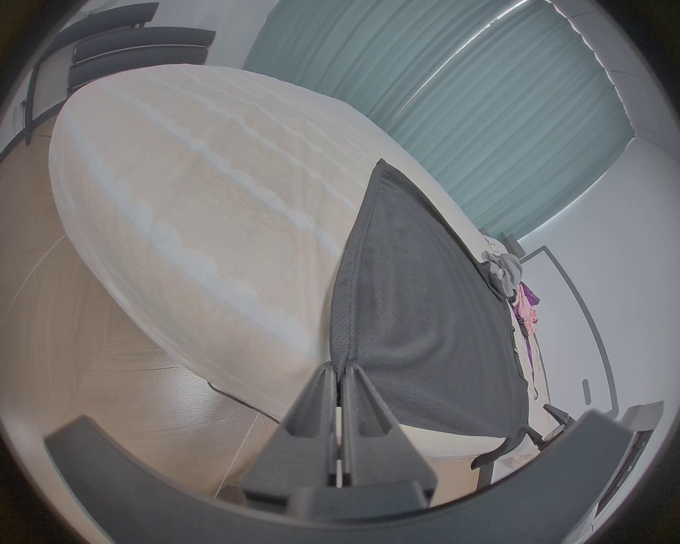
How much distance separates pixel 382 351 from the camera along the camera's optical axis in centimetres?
12.0

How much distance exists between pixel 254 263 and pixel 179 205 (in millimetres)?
64

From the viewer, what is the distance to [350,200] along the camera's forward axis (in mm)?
204

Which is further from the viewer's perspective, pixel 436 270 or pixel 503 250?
pixel 503 250

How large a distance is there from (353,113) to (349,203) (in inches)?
35.56

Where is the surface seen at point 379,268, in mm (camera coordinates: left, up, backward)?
(-37, 4, -170)

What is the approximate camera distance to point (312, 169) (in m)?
0.194

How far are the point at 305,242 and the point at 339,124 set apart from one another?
1.486 feet

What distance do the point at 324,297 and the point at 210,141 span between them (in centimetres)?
17.4

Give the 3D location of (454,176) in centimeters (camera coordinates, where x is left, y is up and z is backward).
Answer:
(-101.3, 84.6, -134.8)

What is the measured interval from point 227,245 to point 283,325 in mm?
59

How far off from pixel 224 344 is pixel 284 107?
39.1cm

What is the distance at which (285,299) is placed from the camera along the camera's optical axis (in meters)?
0.106

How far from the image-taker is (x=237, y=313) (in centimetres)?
9.2

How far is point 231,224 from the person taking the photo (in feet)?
0.350

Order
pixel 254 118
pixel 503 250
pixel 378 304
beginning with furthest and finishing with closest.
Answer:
pixel 503 250 → pixel 254 118 → pixel 378 304

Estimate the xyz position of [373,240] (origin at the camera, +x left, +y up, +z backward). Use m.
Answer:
(-0.036, 0.034, -0.189)

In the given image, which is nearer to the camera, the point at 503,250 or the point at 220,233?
the point at 220,233

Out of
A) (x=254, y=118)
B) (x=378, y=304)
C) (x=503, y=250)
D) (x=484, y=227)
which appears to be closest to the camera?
(x=378, y=304)

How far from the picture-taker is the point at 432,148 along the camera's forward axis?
1.269 metres

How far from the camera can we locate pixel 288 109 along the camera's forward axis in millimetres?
267

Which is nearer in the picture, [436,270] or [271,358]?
[271,358]

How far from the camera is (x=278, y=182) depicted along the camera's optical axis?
14.9cm
